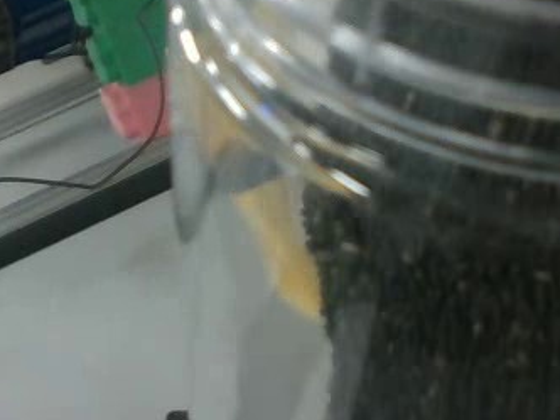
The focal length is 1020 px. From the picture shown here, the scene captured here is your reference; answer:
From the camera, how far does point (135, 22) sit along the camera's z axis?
227.6 centimetres

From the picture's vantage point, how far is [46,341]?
1.65 metres

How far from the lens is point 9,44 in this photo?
2694 mm

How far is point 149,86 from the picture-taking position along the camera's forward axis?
2.34 m

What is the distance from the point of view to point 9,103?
12.052 ft

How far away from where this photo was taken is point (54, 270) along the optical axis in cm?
192.3

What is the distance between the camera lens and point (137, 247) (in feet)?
6.16

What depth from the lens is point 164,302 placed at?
5.323ft
